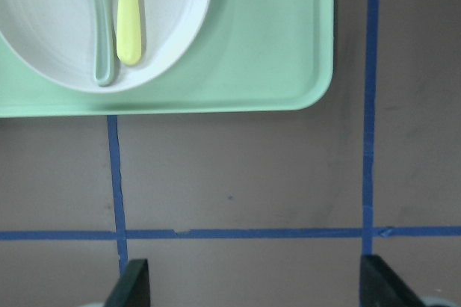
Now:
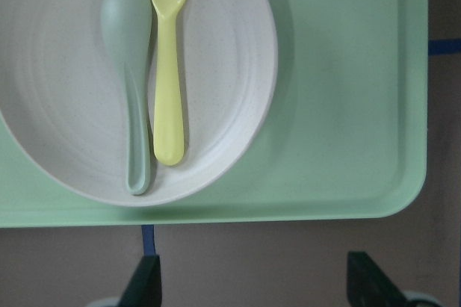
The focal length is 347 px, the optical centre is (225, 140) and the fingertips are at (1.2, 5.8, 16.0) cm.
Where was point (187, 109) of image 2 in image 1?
[145, 19]
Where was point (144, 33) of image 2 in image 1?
out of view
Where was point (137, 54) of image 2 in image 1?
out of view
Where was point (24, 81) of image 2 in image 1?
out of view
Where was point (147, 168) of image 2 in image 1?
[111, 66]
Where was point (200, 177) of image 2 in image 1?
[153, 70]
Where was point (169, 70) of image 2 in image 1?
out of view
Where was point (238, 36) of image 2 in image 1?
out of view
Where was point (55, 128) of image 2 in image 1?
[36, 32]
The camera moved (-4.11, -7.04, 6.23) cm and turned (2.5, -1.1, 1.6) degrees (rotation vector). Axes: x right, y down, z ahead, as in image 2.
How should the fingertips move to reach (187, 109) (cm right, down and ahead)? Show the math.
Match in image 1: (145, 19)
Lens distortion: small
Corrected for the turn = (145, 19) rotated by (-2.5, 1.1, -1.6) degrees = (150, 38)
Shift in y = 38 − 109 = -71 px
Pixels from centre = 38 − 140 = -102 px
Depth = (focal length × move down − pixels from centre × move ahead) / shift = (347 × (-7.04) − (-102) × 6.23) / (-71) = (-2442.88 − (-635.46)) / (-71) = -1807.42 / (-71) = 25.5 cm
Right of the camera = (x − centre x) × depth / focal length = (187 − 225) × 25.5 / 347 = -2.8 cm
Down from the camera = (y − centre y) × depth / focal length = (109 − 140) × 25.5 / 347 = -2.3 cm
From the fingertips = (right, down, depth) − fingertips = (-2.8, -2.3, 25.5) − (1.2, 5.8, 16.0) = (-4.0, -8.1, 9.5) cm
Between the fingers? no
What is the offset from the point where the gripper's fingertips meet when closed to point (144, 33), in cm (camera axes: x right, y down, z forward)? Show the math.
Match in image 1: out of view, so can't triangulate
Depth by eye ≈ 24.4 cm
Right of the camera = (x − centre x) × depth / focal length = (144 − 225) × 24.4 / 347 = -5.7 cm
Down from the camera = (y − centre y) × depth / focal length = (33 − 140) × 24.4 / 347 = -7.5 cm
From the fingertips = (right, down, depth) − fingertips = (-5.7, -7.5, 24.4) − (1.2, 5.8, 16.0) = (-6.9, -13.3, 8.4) cm
Between the fingers? no
